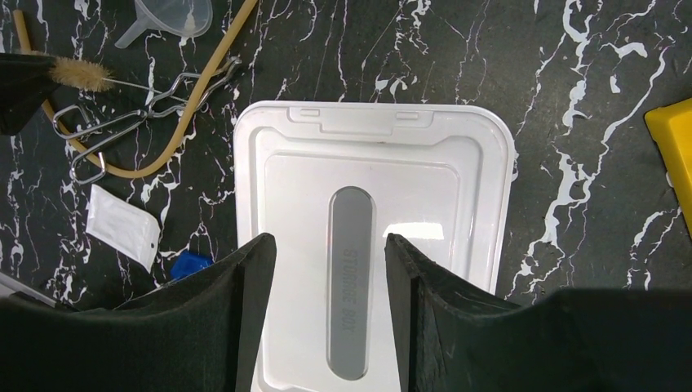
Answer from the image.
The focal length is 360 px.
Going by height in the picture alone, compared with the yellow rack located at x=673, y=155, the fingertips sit lower.
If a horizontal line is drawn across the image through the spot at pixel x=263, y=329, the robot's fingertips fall above it.
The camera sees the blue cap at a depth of 34.8 centimetres.
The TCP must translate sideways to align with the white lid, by 3.0 centimetres right.
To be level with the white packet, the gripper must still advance 13.5 centimetres.
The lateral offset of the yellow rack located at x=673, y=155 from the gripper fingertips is 20.2 centimetres right.
